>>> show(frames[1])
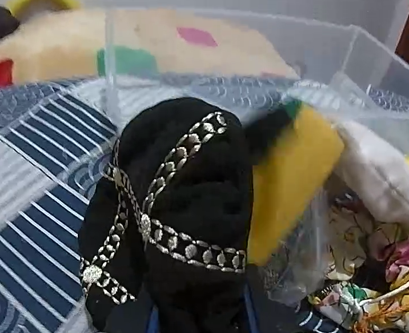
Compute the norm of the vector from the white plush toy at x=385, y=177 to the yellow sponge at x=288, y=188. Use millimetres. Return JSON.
{"answer_mm": 60}

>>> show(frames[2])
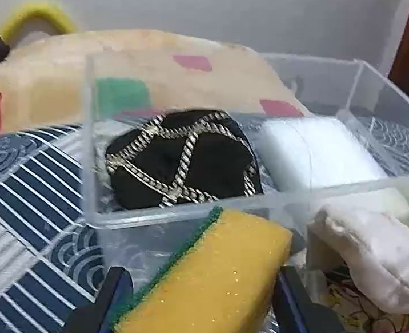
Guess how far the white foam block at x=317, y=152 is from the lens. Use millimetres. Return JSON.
{"answer_mm": 251}

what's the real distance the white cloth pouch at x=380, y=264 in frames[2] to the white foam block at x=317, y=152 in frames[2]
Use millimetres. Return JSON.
{"answer_mm": 138}

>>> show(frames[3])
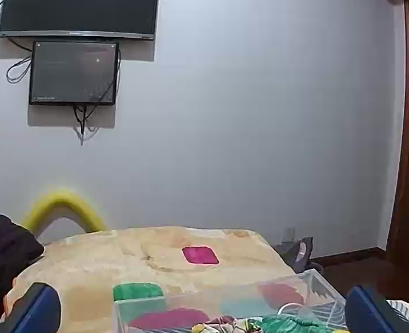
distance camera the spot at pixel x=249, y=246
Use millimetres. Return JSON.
{"answer_mm": 1027}

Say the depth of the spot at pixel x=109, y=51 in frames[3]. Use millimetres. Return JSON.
{"answer_mm": 1489}

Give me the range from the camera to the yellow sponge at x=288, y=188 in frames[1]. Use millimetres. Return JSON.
{"answer_mm": 124}

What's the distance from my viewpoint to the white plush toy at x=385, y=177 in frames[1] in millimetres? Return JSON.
{"answer_mm": 148}

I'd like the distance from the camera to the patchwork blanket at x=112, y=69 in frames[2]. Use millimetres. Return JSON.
{"answer_mm": 254}

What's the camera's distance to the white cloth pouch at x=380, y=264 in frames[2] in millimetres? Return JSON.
{"answer_mm": 123}

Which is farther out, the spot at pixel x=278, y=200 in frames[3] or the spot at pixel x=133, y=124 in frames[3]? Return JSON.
{"answer": "spot at pixel x=278, y=200 in frames[3]"}

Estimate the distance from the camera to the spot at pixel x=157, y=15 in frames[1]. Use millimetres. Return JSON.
{"answer_mm": 277}

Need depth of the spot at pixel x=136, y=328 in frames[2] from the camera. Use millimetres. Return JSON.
{"answer_mm": 84}

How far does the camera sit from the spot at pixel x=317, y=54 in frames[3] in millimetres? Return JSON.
{"answer_mm": 1951}

